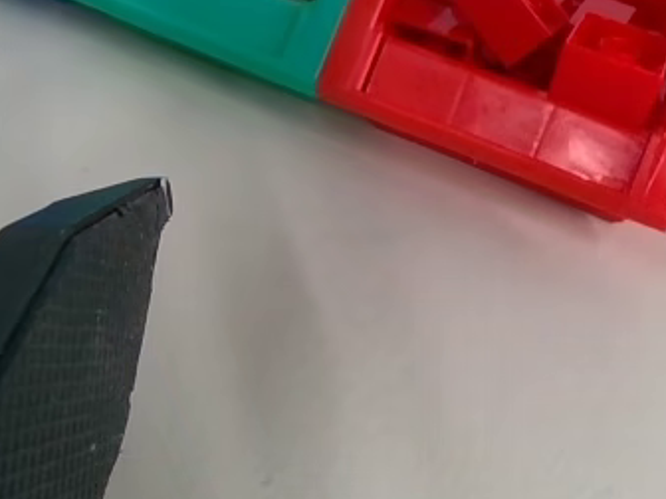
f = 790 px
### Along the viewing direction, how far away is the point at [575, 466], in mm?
190

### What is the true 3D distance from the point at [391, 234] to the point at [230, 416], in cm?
7.6

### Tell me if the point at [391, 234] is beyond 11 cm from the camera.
Yes

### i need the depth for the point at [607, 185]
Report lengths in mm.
238

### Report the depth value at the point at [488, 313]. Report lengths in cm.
22.2

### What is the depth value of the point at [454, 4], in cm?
25.8

